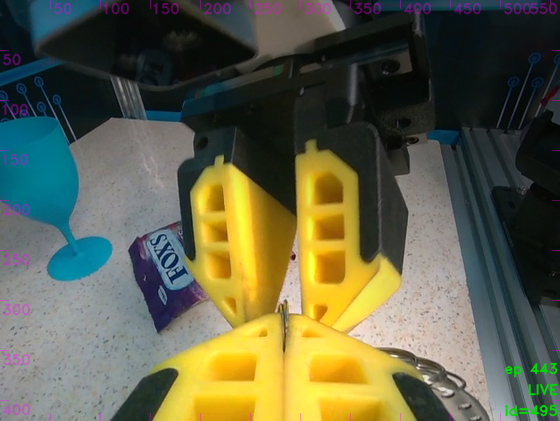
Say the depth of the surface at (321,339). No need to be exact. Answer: Roughly 3 inches
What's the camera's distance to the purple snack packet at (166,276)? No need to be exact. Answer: Roughly 14 inches
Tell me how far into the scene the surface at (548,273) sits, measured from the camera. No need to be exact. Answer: Roughly 14 inches
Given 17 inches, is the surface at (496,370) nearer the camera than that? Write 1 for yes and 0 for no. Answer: 1
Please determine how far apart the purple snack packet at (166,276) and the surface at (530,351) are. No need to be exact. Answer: Roughly 14 inches
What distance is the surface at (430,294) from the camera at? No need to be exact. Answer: Roughly 14 inches
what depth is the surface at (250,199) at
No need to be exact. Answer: Roughly 5 inches
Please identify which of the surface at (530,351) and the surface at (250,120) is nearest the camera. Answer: The surface at (250,120)
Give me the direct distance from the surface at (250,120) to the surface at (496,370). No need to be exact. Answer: Roughly 12 inches
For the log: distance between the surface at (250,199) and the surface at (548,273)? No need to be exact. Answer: Roughly 15 inches
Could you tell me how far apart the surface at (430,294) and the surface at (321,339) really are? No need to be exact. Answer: Roughly 12 inches
